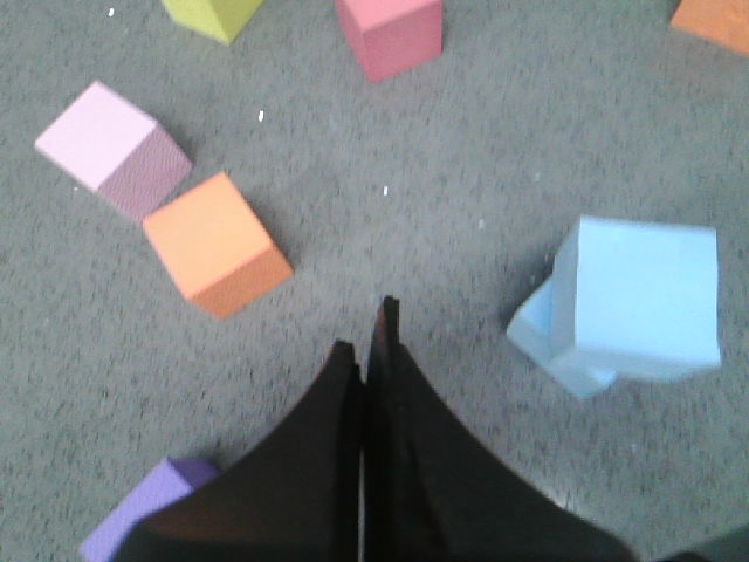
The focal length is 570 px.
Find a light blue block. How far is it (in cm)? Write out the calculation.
Location: (636, 283)
Endpoints: (631, 376), (645, 224)
Size in the image = sqrt((645 - 631)^2 + (376 - 224)^2) = 153 px
Real size: about 7.1 cm
Depth = focal length * real size / size in the image = 570 * 7.1 / 153 = 26.5 cm
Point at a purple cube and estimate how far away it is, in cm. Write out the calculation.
Location: (112, 146)
Endpoints: (88, 188), (145, 114)
Size in the image = sqrt((145 - 88)^2 + (188 - 114)^2) = 93 px
Real size: about 6.0 cm
Depth = focal length * real size / size in the image = 570 * 6.0 / 93 = 36.8 cm
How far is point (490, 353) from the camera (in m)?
0.364
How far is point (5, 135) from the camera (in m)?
0.461
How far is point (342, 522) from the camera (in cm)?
7.1
